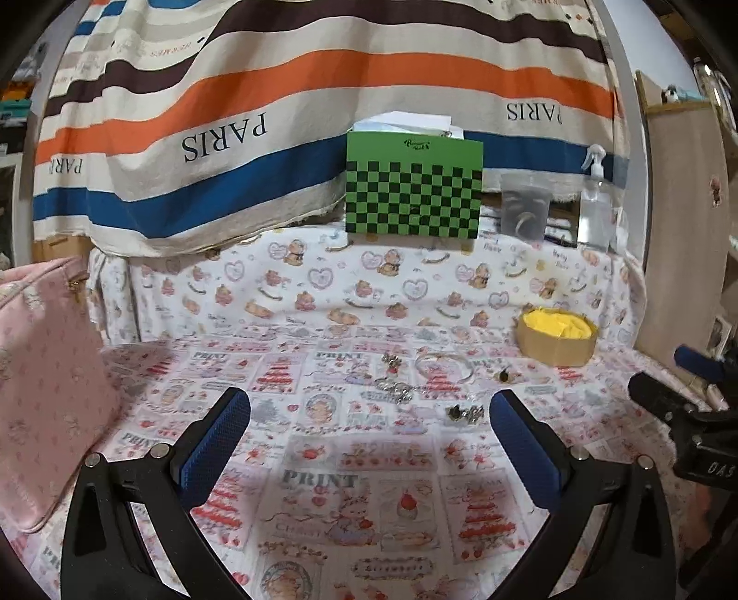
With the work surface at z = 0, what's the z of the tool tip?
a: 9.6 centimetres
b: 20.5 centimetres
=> a
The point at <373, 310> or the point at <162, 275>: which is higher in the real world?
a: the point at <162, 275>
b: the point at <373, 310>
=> a
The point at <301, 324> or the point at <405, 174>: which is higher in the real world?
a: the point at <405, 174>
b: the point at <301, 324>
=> a
